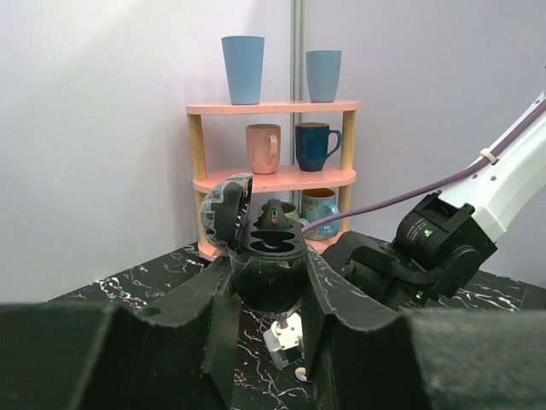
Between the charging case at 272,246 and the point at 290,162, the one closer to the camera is the charging case at 272,246.
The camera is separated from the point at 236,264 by 10.8 centimeters.
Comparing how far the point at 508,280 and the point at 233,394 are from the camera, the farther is the point at 508,280.
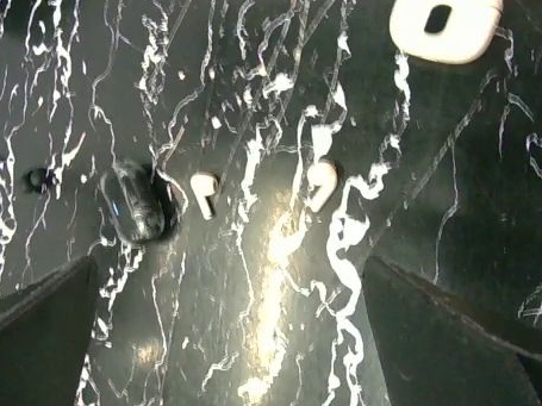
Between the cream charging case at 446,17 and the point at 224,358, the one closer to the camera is the cream charging case at 446,17.
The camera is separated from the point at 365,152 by 29.5 centimeters.
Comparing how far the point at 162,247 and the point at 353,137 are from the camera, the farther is the point at 162,247.
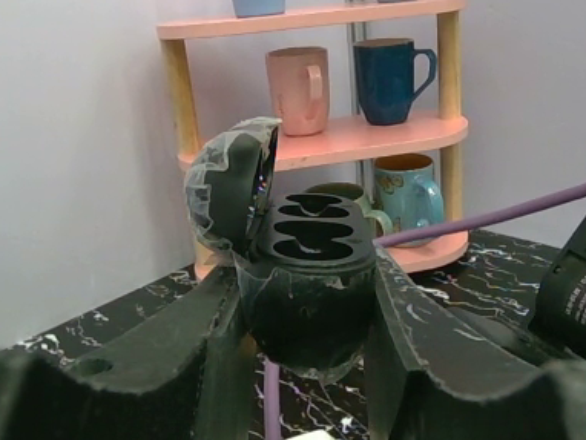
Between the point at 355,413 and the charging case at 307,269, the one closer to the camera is the charging case at 307,269.
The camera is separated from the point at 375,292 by 11.1 centimeters.
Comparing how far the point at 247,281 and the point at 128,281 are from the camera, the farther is the point at 128,281.
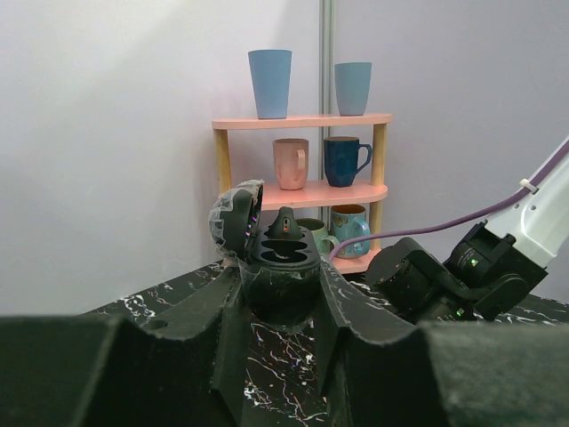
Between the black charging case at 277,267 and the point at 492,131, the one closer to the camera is the black charging case at 277,267.
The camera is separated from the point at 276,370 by 54.0 centimeters.
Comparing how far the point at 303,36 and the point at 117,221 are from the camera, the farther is the point at 303,36.
